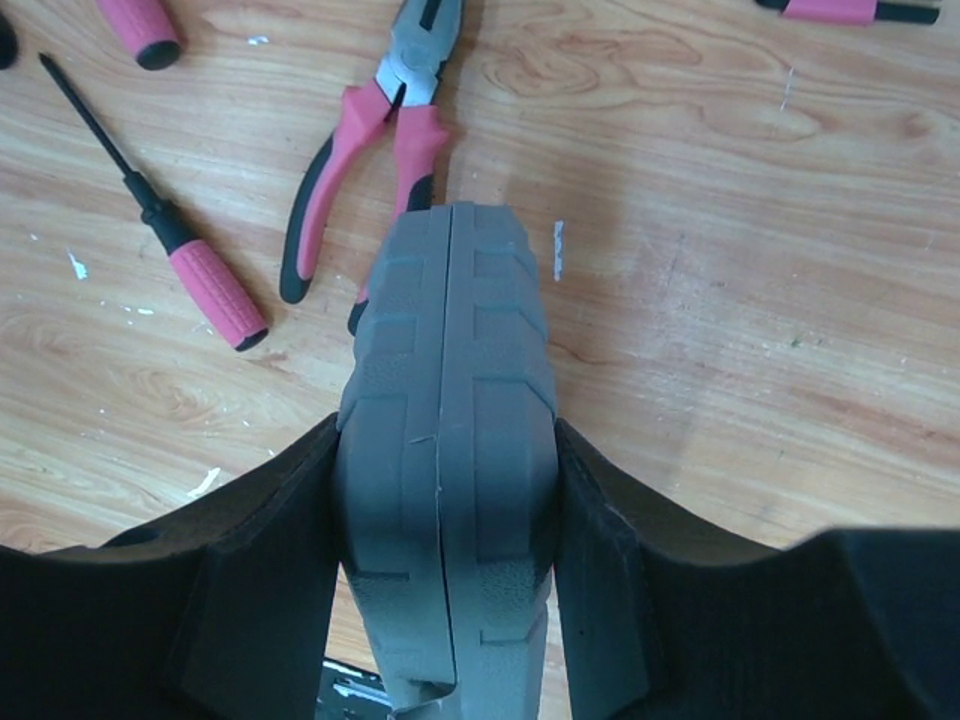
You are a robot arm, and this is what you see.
[request] The pliers: how far in front of the fingers, along the direction the hand points? Report lengths in centimetres.
[reply] 14.6
[request] The screwdriver seen at (218, 293): how far in front of the fingers, along the direction the hand points? Report lengths in centimetres.
[reply] 11.8
[request] For the pliers, what's the left/right correction for the gripper? Report lengths in centimetres. Use signs: + is left.
[reply] +2.3
[request] Compared with the jaws, is the screwdriver seen at (218, 293) on the left or the right?
[reply] left
